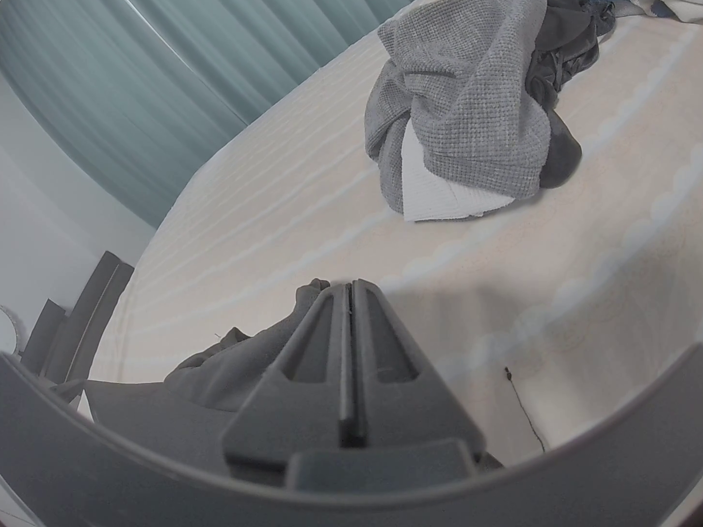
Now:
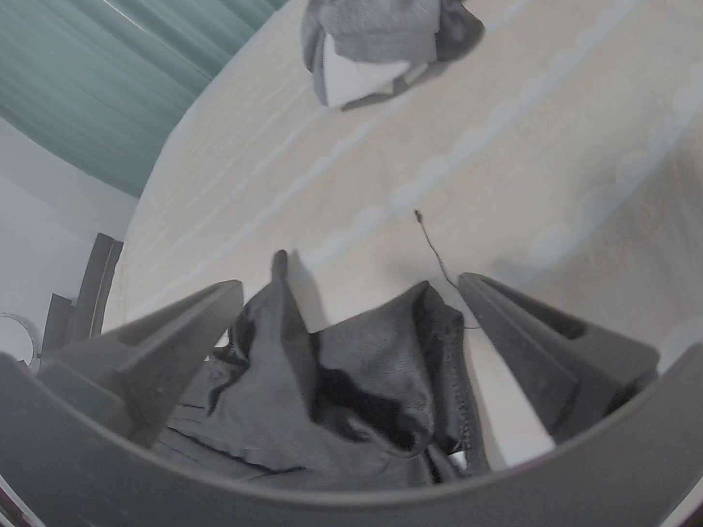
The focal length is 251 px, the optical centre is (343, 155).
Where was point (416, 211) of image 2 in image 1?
[507, 368]
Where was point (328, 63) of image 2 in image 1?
[409, 169]
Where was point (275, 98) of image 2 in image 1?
[325, 175]
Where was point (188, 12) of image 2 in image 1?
[234, 56]
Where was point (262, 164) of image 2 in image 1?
[311, 257]
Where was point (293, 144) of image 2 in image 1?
[352, 245]
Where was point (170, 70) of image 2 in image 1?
[207, 108]
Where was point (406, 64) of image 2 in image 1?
[511, 199]
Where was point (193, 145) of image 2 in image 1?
[223, 196]
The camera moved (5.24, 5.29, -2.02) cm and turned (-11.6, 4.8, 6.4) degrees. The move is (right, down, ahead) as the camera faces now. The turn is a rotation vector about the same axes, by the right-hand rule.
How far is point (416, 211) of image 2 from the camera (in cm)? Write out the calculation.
Same point in image 1: (507, 368)
Lens distortion: too large to triangulate
Estimated depth: about 15.2 cm
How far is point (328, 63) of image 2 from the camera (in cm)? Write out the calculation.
Same point in image 1: (409, 169)
Lens distortion: small
With the camera's turn undone = (409, 169) rotated by (11.6, -4.8, -6.4) degrees = (386, 112)
Parallax in x = 386 - 328 = 58 px
Pixels from centre = 386 - 343 = 43 px
Depth = (focal length * move right - pixels from centre * move ahead) / parallax = (251 * 5.24 - 43 * (-2.02)) / 58 = (1315.24 - (-86.86)) / 58 = 1402.1 / 58 = 24.2 cm
